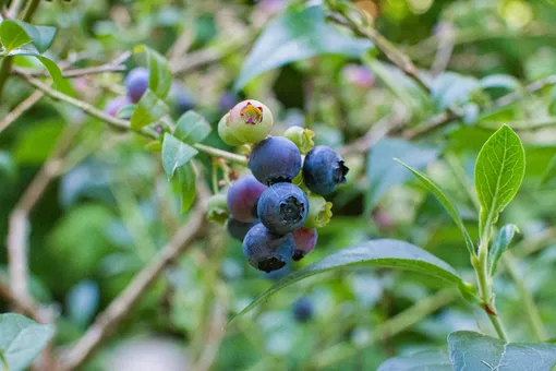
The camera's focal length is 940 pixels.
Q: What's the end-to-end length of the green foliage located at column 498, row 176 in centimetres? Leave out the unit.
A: 3.0
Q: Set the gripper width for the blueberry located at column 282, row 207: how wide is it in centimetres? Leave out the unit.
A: 1.3
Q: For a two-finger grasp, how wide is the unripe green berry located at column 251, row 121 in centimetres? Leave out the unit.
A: 1.1
